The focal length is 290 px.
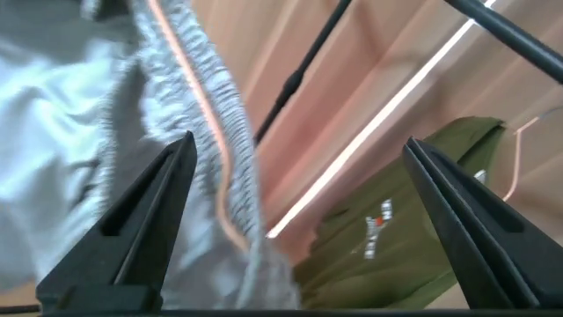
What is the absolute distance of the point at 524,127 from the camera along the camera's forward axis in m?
0.441

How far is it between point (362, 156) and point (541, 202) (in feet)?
1.117

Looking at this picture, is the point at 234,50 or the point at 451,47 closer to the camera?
the point at 451,47

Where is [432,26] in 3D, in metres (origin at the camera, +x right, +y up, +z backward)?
(0.269, 0.235, -0.497)

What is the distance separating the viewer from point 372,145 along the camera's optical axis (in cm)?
67.9

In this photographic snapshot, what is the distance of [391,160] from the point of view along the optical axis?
665 mm

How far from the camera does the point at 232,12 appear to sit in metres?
0.815

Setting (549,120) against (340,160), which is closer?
(549,120)

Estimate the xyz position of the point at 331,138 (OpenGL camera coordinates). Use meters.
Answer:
(0.135, 0.056, -0.753)

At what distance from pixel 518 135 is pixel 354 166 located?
0.343 meters

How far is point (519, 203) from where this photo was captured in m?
0.481

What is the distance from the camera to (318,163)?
2.624 ft

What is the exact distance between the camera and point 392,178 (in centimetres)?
58.4

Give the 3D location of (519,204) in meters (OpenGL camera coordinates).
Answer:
(0.409, -0.076, -0.481)

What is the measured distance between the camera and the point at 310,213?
88.9 centimetres

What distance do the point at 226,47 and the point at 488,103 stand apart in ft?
2.400

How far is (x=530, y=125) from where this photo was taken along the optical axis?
1.431ft

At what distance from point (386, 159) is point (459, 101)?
8.18 inches

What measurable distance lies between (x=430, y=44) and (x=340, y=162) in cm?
33.9

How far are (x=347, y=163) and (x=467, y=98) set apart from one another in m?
0.310
